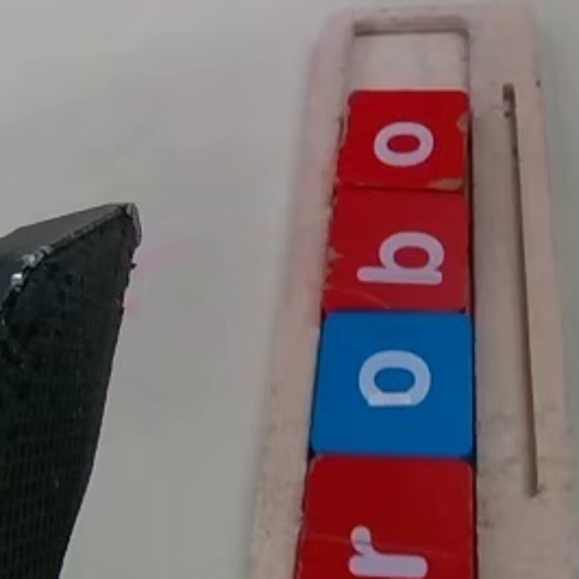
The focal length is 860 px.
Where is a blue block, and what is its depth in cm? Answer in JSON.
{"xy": [395, 373], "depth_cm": 16.9}
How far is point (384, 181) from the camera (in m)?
0.199
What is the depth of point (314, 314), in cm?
18.3
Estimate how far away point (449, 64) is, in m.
0.229
